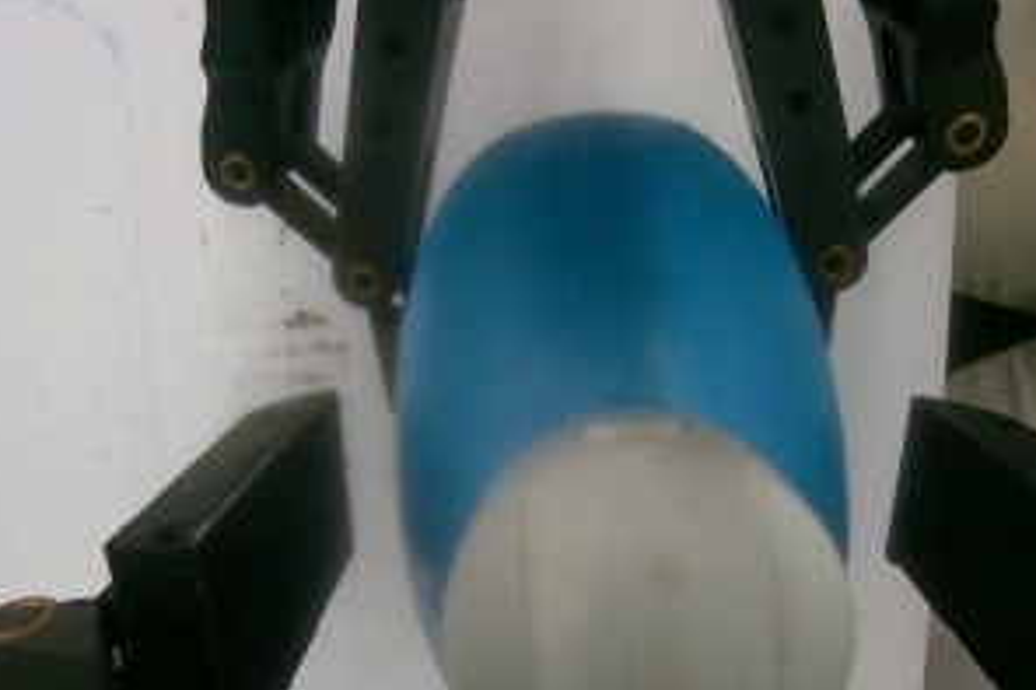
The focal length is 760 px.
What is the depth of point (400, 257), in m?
0.090
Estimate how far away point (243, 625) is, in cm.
9.4
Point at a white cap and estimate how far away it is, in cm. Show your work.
Position in the image: (652, 628)
Endpoints: (442, 625), (852, 625)
Size in the image = 852 - 442 = 410 px
True size ≈ 2.9 cm
Distance = focal length * true size / size in the image = 760 * 2.9 / 410 = 5.4 cm
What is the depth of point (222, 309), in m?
0.284
